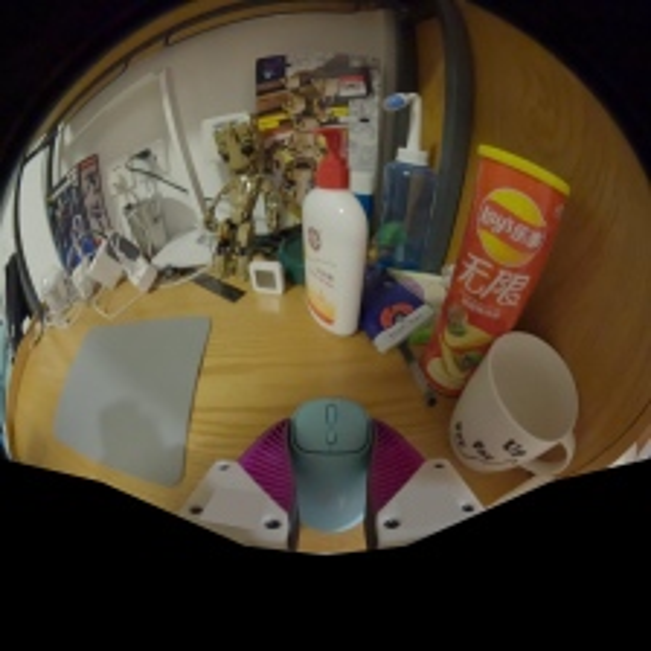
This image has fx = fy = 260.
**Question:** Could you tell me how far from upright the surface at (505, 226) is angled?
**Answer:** 0 deg

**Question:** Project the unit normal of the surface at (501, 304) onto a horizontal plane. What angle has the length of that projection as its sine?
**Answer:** 90 deg

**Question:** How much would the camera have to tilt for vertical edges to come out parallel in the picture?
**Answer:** 45 deg

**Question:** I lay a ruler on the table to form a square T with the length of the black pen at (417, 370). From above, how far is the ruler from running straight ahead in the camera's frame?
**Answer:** 76 deg

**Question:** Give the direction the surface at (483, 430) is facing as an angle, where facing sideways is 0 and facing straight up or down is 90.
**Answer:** 2 deg

